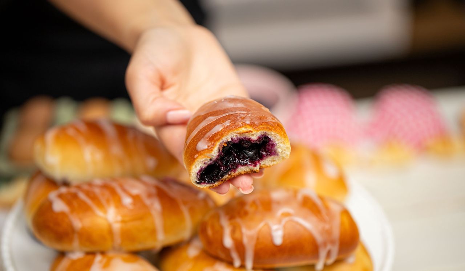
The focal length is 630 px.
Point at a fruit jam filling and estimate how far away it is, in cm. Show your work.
Location: (237, 157)
Edges: (198, 176), (271, 140)
Size in pixels = sqrt((271 - 198)**2 + (176 - 140)**2) = 81 px
Real size ~ 4.8 cm
Depth = focal length * real size / size in pixels = 630 * 4.8 / 81 = 37.3 cm
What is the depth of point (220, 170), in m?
0.368
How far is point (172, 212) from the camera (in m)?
0.424
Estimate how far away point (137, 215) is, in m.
0.417
